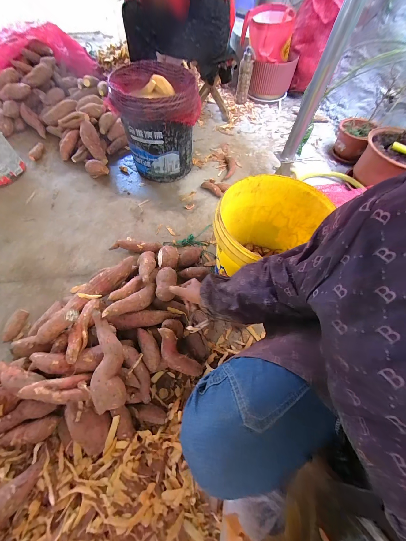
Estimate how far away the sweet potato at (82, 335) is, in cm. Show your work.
Edges: (91, 299), (69, 364)
Physical size: about 18.3 cm
Size in the image = sqrt((91 - 69)^2 + (364 - 299)^2) = 69 px
Focal length: about 200 px
Distance from the camera = focal length * physical size / size in the image = 200 * 18.3 / 69 = 53.0 cm
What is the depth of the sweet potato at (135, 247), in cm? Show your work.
Edges: (113, 244), (159, 249)
Physical size: about 18.8 cm
Size in the image = sqrt((159 - 113)^2 + (249 - 244)^2) = 46 px
Distance from the camera = focal length * physical size / size in the image = 200 * 18.8 / 46 = 81.7 cm
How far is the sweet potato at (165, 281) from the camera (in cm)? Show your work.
Edges: (166, 266), (166, 302)
Physical size: about 11.3 cm
Size in the image = 302 - 266 = 36 px
Distance from the camera = focal length * physical size / size in the image = 200 * 11.3 / 36 = 62.8 cm
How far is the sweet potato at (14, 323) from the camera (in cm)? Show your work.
Edges: (26, 310), (3, 342)
Physical size: about 12.7 cm
Size in the image = sqrt((26 - 3)^2 + (342 - 310)^2) = 39 px
Distance from the camera = focal length * physical size / size in the image = 200 * 12.7 / 39 = 65.1 cm
